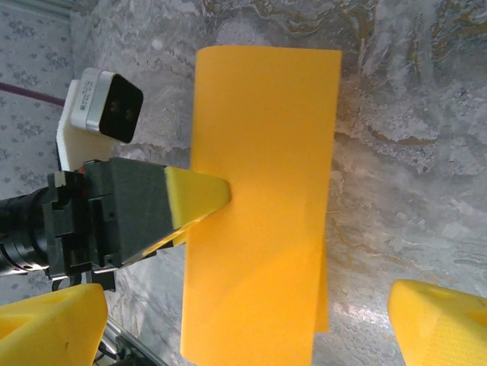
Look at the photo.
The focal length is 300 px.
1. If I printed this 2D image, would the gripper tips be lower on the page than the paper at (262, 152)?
Yes.
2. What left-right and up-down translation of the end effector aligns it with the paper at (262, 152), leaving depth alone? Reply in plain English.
10 mm to the right and 14 mm up to line up with the paper at (262, 152).
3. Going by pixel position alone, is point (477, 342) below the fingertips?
Yes.
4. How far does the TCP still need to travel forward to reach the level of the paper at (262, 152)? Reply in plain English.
Close to 95 mm.
